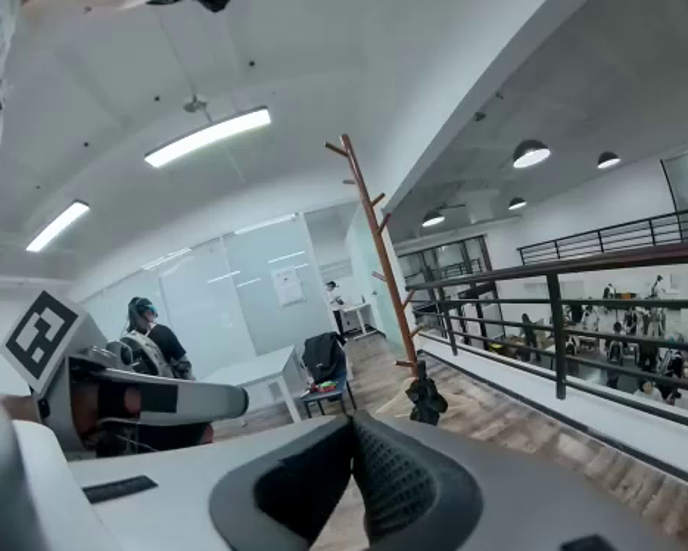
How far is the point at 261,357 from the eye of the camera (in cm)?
245.7

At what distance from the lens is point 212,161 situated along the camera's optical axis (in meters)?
2.84

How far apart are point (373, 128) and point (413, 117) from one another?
99.7 cm

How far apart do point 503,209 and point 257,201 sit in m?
5.79

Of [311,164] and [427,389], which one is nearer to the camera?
[427,389]

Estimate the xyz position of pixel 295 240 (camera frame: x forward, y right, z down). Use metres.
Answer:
(3.021, -0.661, -0.477)

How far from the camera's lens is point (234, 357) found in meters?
2.73

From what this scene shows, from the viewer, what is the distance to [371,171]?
3.17m

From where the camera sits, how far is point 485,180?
16.393ft

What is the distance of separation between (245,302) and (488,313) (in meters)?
7.21

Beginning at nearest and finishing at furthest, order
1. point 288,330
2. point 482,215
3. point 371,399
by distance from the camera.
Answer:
point 371,399, point 288,330, point 482,215

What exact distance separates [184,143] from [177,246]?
1.65 meters

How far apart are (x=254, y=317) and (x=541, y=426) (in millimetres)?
3163

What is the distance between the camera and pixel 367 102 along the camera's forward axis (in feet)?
8.00

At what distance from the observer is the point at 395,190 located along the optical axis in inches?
103.51

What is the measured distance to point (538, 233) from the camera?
516.9cm

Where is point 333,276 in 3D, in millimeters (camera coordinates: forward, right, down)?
(5777, -267, 17)

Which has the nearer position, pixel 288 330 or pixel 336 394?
pixel 336 394

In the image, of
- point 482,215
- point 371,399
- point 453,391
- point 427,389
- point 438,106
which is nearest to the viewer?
point 427,389

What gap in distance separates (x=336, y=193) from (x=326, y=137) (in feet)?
2.78

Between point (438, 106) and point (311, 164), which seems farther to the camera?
point (311, 164)

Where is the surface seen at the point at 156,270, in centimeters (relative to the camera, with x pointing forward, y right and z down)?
(276.3, -273.7, -14.8)

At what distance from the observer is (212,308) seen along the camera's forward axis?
9.125 feet
